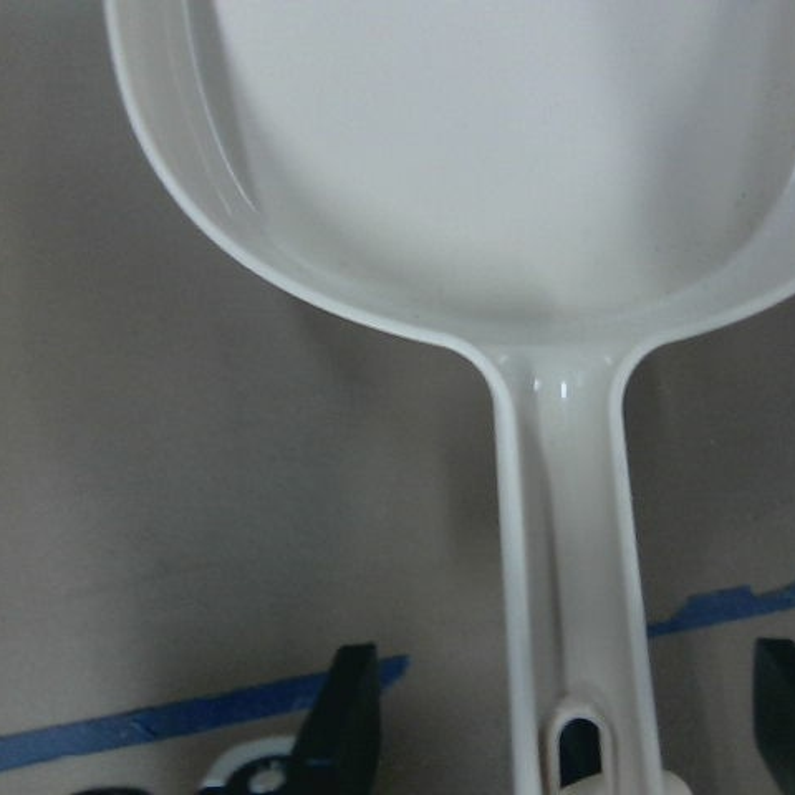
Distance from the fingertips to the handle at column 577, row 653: seven millimetres.
